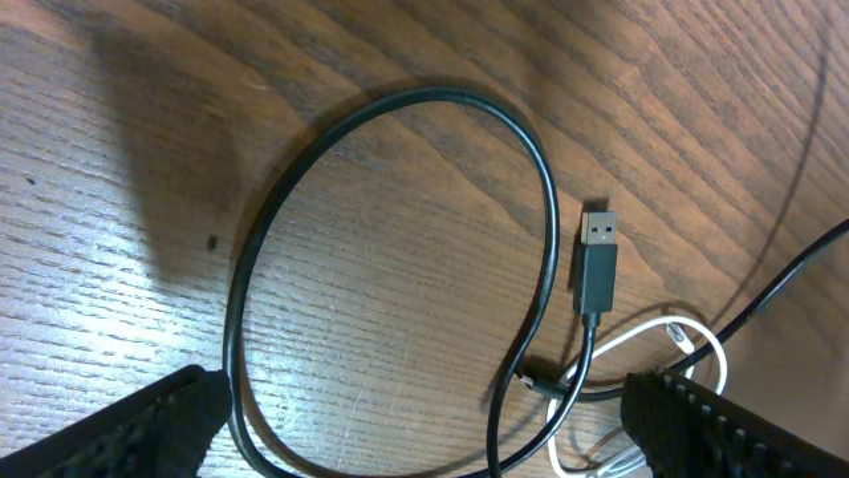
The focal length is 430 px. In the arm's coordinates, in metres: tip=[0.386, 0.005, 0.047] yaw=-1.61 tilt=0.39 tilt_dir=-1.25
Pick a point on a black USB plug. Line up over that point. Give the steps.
Black USB plug: pixel (597, 247)
Going straight down, the gripper lands at: (365, 289)
Gap right in the image ≈ 0.089 m
Gap up in the image ≈ 0.008 m
Image right, in the arm's axes = (cos(yaw), sin(yaw)) = (cos(-1.61), sin(-1.61)) = (-0.039, -0.999)
Image up, in the arm's axes = (-sin(yaw), cos(yaw)) = (0.999, -0.039)
Move = gap right · image right + gap up · image up = 0.089 · (-0.039, -0.999) + 0.008 · (0.999, -0.039) = (0.005, -0.089) m
Goal = tip + move = (0.386, 0.005) + (0.005, -0.089) = (0.391, -0.084) m
Distance to move = √(0.005² + (-0.089)²) = 0.089 m
Lined up before moving (within 0.02 m)? 0.089 ≥ 0.02, so no
